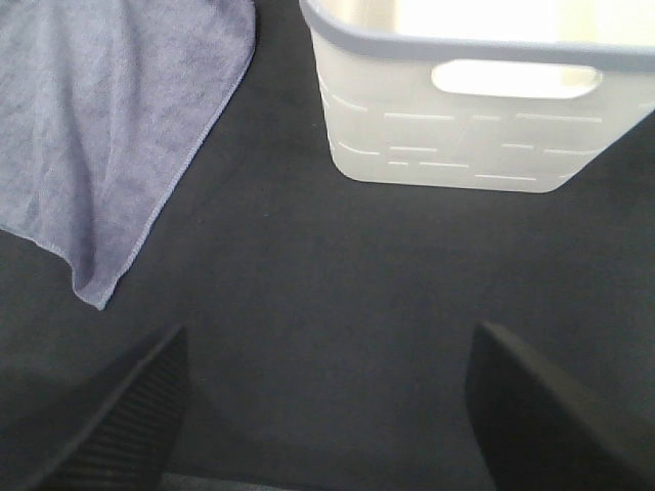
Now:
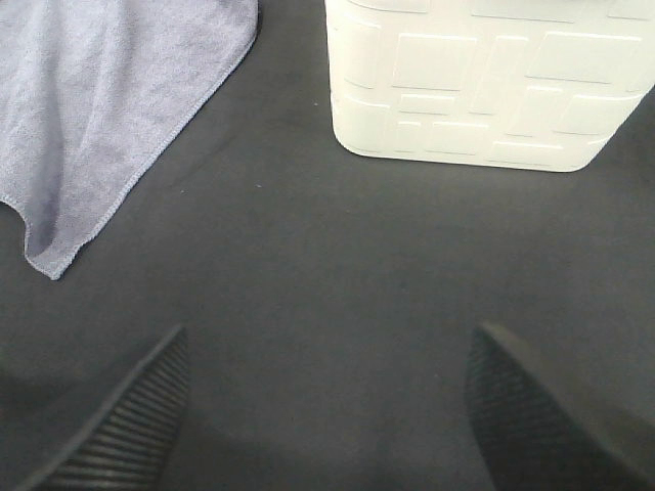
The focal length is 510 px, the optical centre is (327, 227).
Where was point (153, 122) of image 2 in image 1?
[166, 150]
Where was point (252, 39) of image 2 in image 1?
[251, 52]
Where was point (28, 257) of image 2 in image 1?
[76, 291]
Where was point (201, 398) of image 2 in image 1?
[230, 409]
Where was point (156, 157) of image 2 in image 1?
[173, 187]
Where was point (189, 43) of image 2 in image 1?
[192, 59]
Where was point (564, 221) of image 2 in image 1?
[535, 241]
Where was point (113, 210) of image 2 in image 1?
[141, 241]
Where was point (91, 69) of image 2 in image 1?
[103, 94]
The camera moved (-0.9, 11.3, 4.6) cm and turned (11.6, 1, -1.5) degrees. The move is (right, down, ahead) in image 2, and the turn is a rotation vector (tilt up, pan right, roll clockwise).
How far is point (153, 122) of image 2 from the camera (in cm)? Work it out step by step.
Same point in image 1: (166, 150)
Lens distortion: small
Corrected for the turn = (166, 150) rotated by (-11.6, -1, 1.5) degrees = (159, 249)
Shift in y = 249 - 122 = 127 px
Pixels from centre = 249 - 227 = 22 px
Depth = (focal length * move down - pixels from centre * move ahead) / shift = (510 * 11.3 - 22 * 4.6) / 127 = (5763 - 101.2) / 127 = 5661.8 / 127 = 44.6 cm
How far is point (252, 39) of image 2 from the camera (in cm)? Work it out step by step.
Same point in image 1: (251, 52)
Lens distortion: small
Corrected for the turn = (251, 52) rotated by (-11.6, -1, 1.5) degrees = (249, 159)
Shift in y = 159 - 39 = 120 px
Pixels from centre = 159 - 227 = -68 px
Depth = (focal length * move down - pixels from centre * move ahead) / shift = (510 * 11.3 - (-68) * 4.6) / 120 = (5763 - (-312.8)) / 120 = 6075.8 / 120 = 50.6 cm
